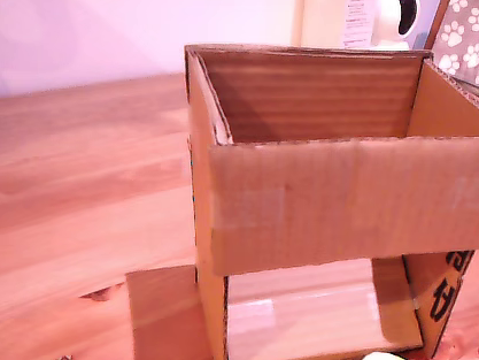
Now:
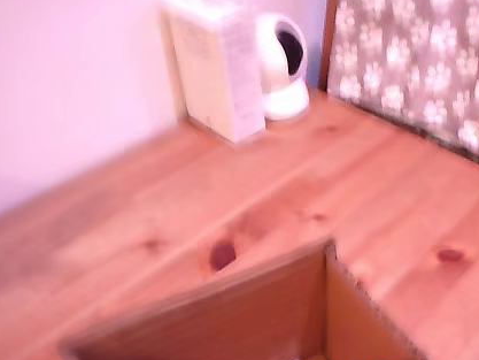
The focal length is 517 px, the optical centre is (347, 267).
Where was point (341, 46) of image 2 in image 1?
[449, 26]
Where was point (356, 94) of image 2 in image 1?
[452, 73]
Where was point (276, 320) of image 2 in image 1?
[359, 125]
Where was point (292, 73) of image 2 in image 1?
[401, 32]
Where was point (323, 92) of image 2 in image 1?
hidden
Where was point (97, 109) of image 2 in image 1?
[227, 17]
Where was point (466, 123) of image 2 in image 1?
out of view
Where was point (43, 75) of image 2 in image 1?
out of view
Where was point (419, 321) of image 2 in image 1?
hidden
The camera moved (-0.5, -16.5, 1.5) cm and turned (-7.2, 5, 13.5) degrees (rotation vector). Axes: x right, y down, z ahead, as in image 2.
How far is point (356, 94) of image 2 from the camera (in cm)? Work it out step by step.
Match in image 1: (452, 73)
Lens distortion: small
Without the rotation = (452, 73) rotated by (7.2, -5, -13.5) degrees = (353, -17)
Parallax in y = -17 - 94 = -111 px
Pixels from centre = -17 - 267 = -284 px
Depth = (focal length * move down - pixels from centre * move ahead) / parallax = (517 * (-16.5) - (-284) * 1.5) / (-111) = (-8530.5 - (-426)) / (-111) = -8104.5 / (-111) = 73.0 cm
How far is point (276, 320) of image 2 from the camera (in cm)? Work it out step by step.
Match in image 1: (359, 125)
Lens distortion: small
Without the rotation = (359, 125) rotated by (7.2, -5, -13.5) degrees = (271, 59)
Parallax in y = 59 - 320 = -261 px
Pixels from centre = 59 - 267 = -208 px
Depth = (focal length * move down - pixels from centre * move ahead) / parallax = (517 * (-16.5) - (-208) * 1.5) / (-261) = (-8530.5 - (-312)) / (-261) = -8218.5 / (-261) = 31.5 cm
